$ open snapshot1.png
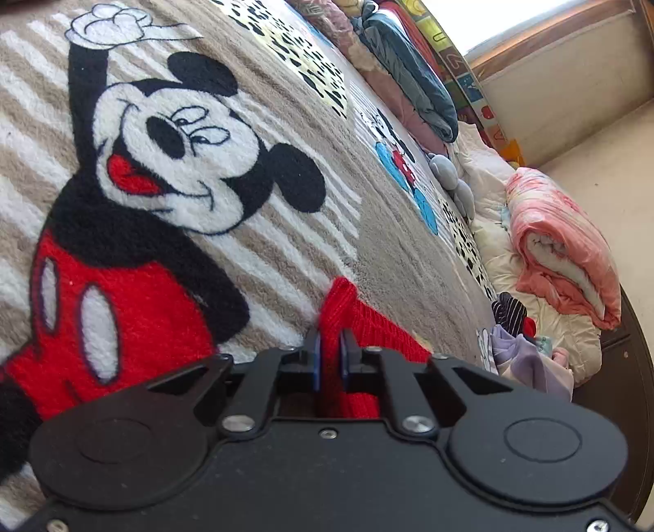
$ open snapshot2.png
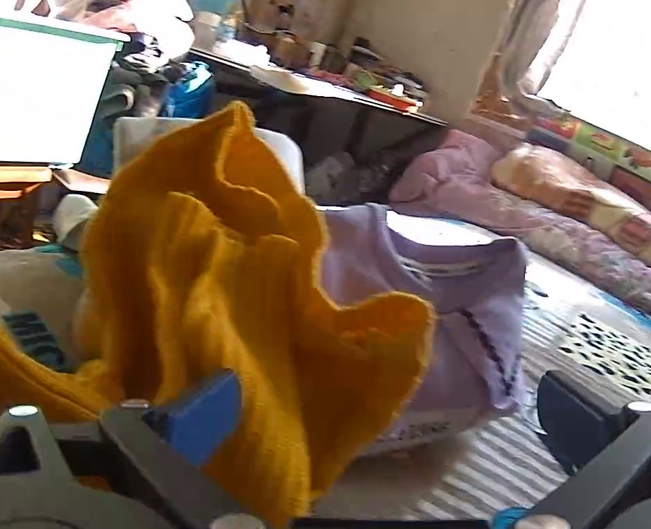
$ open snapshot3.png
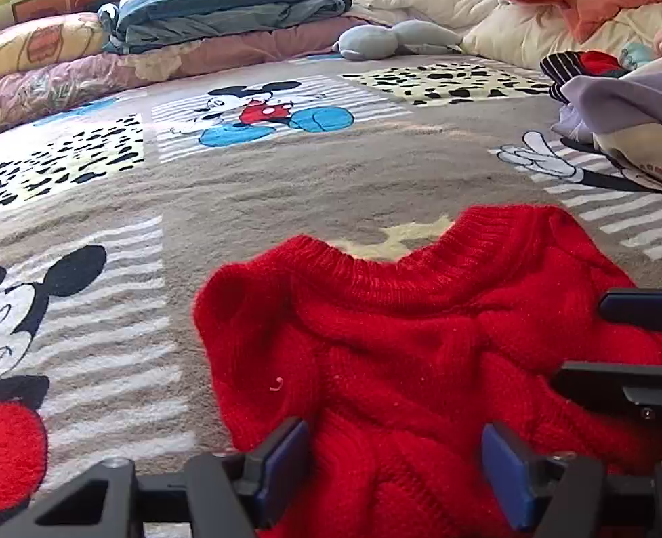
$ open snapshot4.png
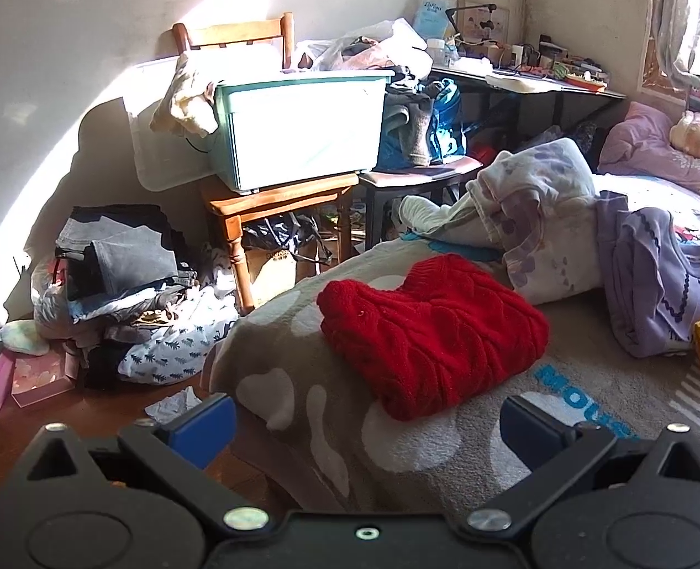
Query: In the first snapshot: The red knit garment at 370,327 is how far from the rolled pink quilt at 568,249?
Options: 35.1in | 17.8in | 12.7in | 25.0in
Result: 35.1in
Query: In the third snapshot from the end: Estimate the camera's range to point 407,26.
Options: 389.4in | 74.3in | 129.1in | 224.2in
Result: 74.3in
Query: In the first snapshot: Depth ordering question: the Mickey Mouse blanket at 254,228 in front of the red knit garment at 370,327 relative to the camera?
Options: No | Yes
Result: Yes
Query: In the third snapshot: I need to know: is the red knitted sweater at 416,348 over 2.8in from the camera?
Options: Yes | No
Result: Yes
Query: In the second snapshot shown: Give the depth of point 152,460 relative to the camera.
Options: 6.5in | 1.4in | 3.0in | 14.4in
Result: 3.0in
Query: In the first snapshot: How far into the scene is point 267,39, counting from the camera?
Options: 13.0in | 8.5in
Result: 13.0in
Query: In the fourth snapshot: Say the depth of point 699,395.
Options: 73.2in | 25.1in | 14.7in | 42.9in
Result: 14.7in
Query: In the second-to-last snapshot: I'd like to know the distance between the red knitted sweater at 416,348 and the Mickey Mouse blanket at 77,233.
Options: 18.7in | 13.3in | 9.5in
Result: 13.3in
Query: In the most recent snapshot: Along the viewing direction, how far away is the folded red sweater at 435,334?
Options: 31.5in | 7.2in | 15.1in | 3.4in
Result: 15.1in
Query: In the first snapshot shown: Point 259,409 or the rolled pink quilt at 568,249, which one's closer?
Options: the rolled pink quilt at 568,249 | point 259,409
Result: point 259,409
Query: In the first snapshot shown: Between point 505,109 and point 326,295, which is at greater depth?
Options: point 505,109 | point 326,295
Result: point 505,109
